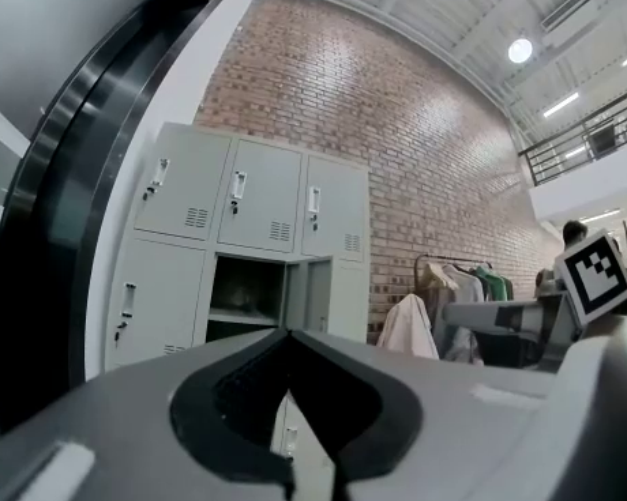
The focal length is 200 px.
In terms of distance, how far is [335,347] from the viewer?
0.287 feet

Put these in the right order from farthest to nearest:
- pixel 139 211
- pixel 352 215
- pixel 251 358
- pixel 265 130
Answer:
pixel 265 130 → pixel 352 215 → pixel 139 211 → pixel 251 358

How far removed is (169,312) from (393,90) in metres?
2.508

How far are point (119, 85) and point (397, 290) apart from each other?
1671mm

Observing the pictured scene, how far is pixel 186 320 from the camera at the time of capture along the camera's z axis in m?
0.528

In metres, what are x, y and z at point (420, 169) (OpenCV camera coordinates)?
(0.926, -0.672, 1.598)

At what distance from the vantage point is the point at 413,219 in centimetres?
147.9

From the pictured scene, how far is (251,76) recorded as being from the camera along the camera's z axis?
1220 mm

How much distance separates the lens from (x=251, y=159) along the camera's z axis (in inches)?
26.45

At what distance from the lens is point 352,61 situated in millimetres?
1608

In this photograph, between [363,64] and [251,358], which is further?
[363,64]

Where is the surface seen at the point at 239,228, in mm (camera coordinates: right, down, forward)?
(-237, -71, 626)

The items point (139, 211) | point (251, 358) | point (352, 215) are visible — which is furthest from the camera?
point (352, 215)

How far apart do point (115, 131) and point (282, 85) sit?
4.552 feet

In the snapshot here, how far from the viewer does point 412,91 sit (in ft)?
5.953

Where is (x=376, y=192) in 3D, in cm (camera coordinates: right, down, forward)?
(45.3, -40.3, 140.1)

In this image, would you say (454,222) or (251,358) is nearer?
(251,358)

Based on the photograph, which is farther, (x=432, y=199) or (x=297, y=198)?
(x=432, y=199)

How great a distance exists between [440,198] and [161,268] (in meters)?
1.982

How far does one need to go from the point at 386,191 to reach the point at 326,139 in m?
0.569

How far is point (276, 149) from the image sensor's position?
71.3 cm

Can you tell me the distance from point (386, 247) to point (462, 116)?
2382 millimetres

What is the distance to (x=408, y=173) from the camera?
1538mm
